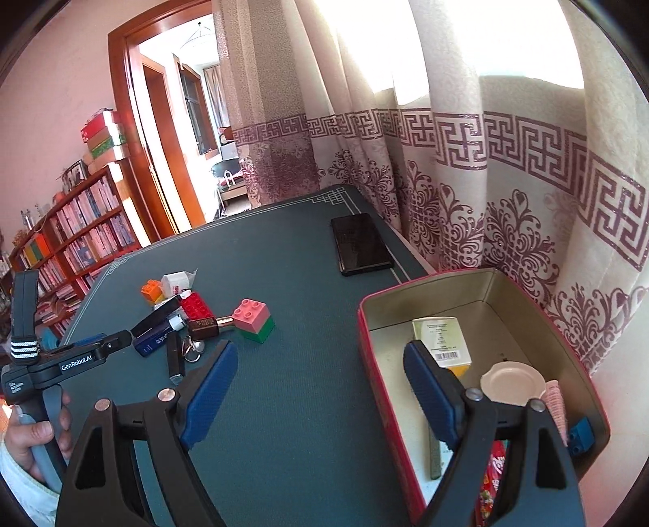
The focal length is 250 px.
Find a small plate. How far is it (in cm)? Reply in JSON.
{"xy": [513, 383], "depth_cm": 16.1}
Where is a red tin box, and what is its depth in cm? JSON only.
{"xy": [367, 336], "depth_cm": 19.3}
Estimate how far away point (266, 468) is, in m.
0.170
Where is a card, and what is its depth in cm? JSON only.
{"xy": [439, 340], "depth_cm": 18.8}
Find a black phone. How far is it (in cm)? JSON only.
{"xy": [360, 244], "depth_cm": 39.2}
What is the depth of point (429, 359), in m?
0.089
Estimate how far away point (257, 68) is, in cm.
42.6
